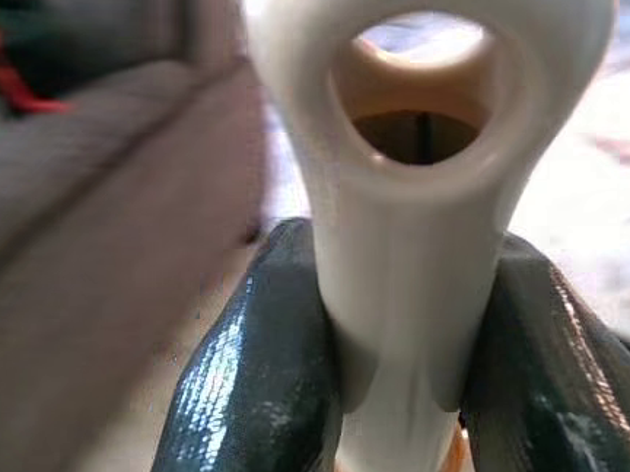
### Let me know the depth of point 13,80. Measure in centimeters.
Approximately 87.5 cm.

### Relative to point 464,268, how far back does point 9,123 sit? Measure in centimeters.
Approximately 83.6 cm.

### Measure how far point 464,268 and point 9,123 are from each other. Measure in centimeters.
Approximately 97.6 cm.

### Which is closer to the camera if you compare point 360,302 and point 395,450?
Point 360,302.

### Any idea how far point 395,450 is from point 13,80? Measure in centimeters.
Approximately 94.3 cm.

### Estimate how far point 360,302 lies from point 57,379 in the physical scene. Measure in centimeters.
Approximately 94.2 cm.

